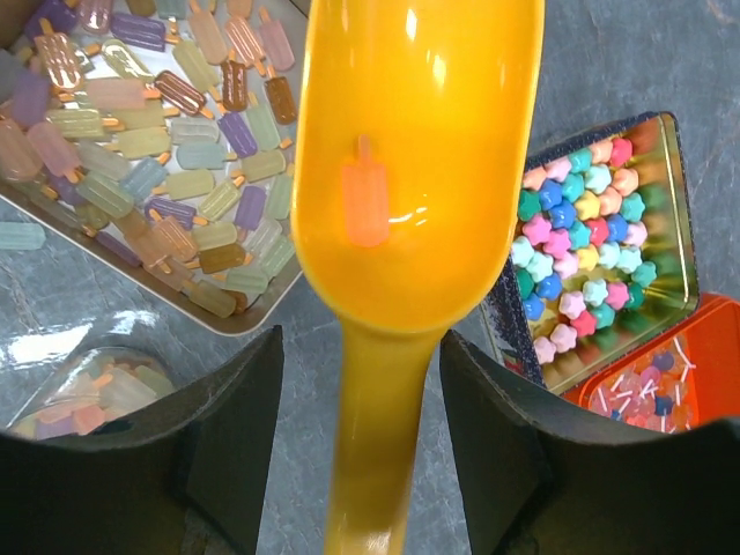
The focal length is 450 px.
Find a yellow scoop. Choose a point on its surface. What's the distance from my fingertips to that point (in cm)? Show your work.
Where the fingertips would meet: pixel (362, 342), depth ≈ 14.9 cm
Yellow scoop: pixel (420, 87), depth ≈ 13.1 cm
Forward = object depth - fingertip depth = 13.1 - 14.9 = -1.8 cm
Right of the fingertips ≈ 1.7 cm
Down from the fingertips ≈ -7.7 cm
Straight-line distance = sqrt(forward^2 + right^2 + down^2) = sqrt((-1.8)^2 + 1.7^2 + (-7.7)^2) = 8.1 cm
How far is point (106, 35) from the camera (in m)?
0.24
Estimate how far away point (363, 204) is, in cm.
13.5
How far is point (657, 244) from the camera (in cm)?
39.3
